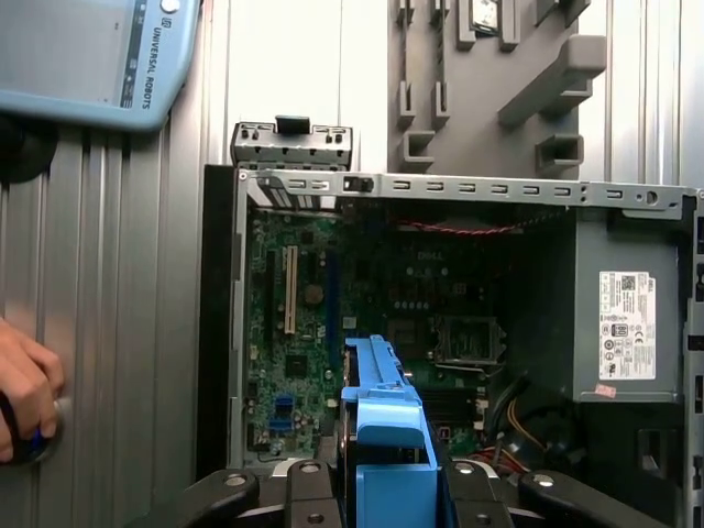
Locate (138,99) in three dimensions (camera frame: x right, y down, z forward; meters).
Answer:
(-0.206, -0.164, 0.415)

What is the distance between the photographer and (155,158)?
0.45m

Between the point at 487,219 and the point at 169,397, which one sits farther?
the point at 169,397

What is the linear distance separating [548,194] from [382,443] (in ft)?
0.78

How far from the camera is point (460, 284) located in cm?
43.6

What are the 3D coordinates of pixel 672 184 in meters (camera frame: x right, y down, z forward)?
(0.360, -0.096, 0.483)

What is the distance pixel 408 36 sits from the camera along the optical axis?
1.505ft

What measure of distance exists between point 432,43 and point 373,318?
0.30 m

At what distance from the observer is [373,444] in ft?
0.38

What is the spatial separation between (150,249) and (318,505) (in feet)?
1.36

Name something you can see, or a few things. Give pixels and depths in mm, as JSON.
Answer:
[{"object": "blue carrier", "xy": [386, 440], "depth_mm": 115}]

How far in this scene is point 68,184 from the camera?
442 millimetres

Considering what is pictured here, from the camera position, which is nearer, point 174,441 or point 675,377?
point 675,377

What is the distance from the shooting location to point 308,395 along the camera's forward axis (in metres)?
0.43

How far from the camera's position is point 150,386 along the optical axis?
0.44 metres

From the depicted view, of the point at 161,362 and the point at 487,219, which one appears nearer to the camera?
the point at 487,219

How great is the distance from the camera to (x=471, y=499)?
0.10 m

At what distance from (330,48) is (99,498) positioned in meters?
0.53
